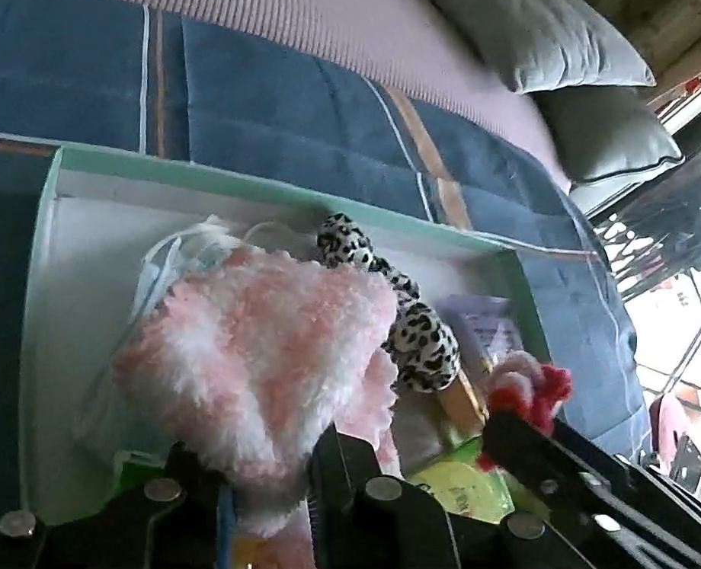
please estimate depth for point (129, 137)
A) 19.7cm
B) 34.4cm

A

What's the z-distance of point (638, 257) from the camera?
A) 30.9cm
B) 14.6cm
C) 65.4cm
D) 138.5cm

D

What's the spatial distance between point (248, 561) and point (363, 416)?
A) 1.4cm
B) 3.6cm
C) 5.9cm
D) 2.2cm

C

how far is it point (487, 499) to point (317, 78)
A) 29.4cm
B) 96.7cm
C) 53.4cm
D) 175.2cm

A

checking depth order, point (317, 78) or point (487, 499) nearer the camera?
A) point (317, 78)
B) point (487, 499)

B

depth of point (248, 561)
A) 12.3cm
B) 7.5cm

A

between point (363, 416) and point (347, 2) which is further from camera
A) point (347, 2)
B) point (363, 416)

A

